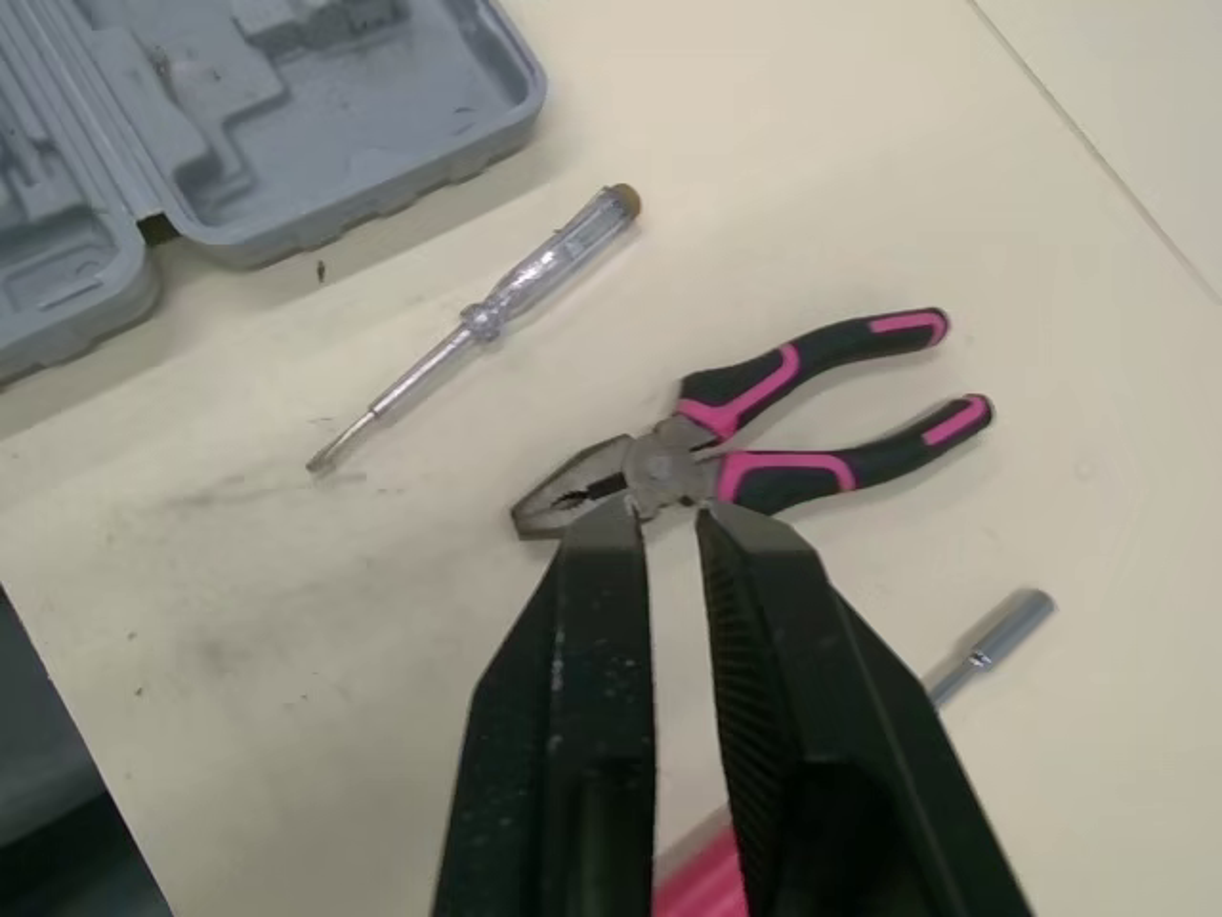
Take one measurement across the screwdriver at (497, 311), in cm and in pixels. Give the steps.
Real size ≈ 13.1 cm
Endpoints: (314, 472), (635, 192)
Size in the image = √((635 - 314)² + (472 - 192)²) = 426 px
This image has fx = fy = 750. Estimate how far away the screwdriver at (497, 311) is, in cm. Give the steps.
Distance from the camera = focal length × real size / size in the image = 750 × 13.1 / 426 = 23.1 cm
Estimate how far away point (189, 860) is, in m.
0.19
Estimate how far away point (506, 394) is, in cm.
22.8
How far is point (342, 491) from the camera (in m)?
0.21
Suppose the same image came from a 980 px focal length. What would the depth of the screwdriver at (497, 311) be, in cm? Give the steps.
Distance from the camera = focal length × real size / size in the image = 980 × 13.1 / 426 = 30.1 cm
